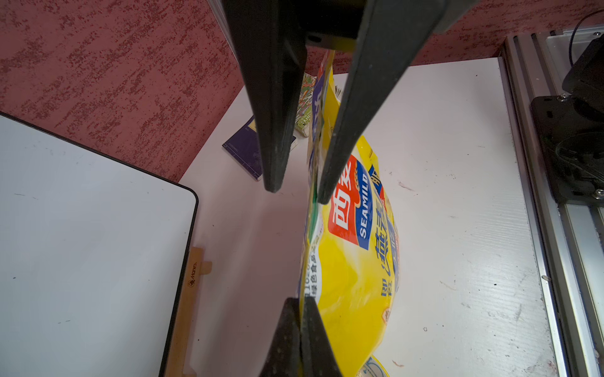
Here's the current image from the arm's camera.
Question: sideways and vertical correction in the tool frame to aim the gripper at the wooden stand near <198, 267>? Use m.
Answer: 0.169 m to the left, 0.185 m down

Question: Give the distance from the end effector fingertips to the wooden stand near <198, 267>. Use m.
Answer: 0.318 m

